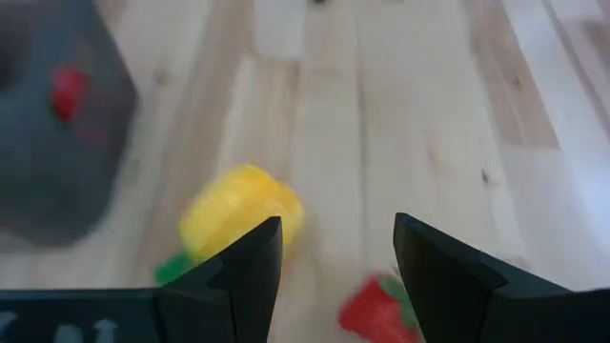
1. If this picture were rotated 180 degrees, would the strawberry located at x=376, y=307 end up to the left or right of the lemon located at x=243, y=211?
Left
2. Wiping the photo from its left edge toward its right edge, which gets reached sooner, the lemon located at x=243, y=211 or the strawberry located at x=376, y=307?
The lemon
